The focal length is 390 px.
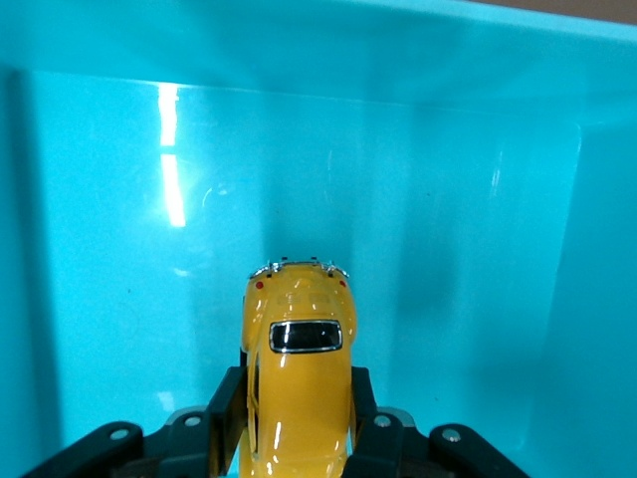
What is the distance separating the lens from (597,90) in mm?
161

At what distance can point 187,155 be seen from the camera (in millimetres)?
190

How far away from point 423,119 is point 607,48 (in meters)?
0.095

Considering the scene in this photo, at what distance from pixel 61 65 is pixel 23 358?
141mm

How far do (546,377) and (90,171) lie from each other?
11.59 inches

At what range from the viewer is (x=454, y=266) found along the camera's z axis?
229mm

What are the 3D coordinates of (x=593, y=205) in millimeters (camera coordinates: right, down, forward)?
(156, -22, 220)

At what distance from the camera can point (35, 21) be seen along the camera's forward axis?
120 millimetres

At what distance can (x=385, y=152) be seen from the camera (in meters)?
0.207

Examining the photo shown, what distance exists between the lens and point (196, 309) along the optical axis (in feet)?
0.685

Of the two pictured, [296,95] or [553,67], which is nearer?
[553,67]

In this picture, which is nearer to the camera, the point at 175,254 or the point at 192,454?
the point at 192,454

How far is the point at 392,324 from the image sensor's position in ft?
0.755

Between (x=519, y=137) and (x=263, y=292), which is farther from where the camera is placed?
(x=519, y=137)

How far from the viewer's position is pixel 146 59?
151 millimetres

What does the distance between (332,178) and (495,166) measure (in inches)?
3.74

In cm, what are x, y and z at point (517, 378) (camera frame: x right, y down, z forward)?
(13.0, 9.0, 25.4)
